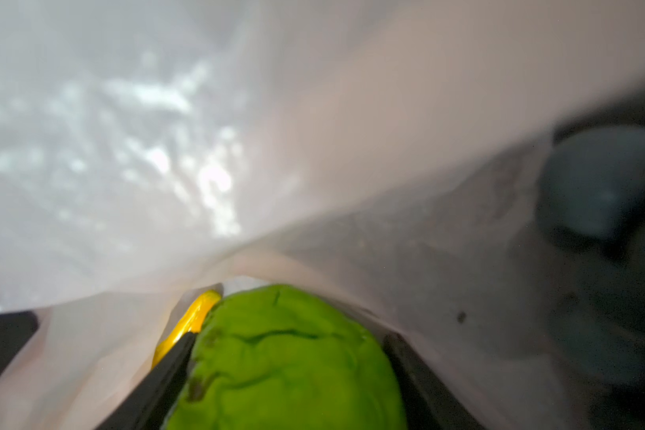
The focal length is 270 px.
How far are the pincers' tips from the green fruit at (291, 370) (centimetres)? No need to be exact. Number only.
3
